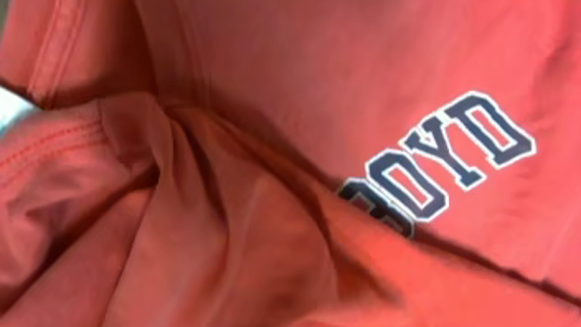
depth of the point at (439, 167)
25.0 cm
Give the depth of the point at (378, 284) relative to the camera.
24.2 cm
Report the depth value at the point at (222, 245).
19.3 cm
What's the spatial distance between the point at (322, 253) and the point at (378, 284)?
3.9 cm
how far between the point at (439, 167) and the point at (66, 177)
16.0 cm
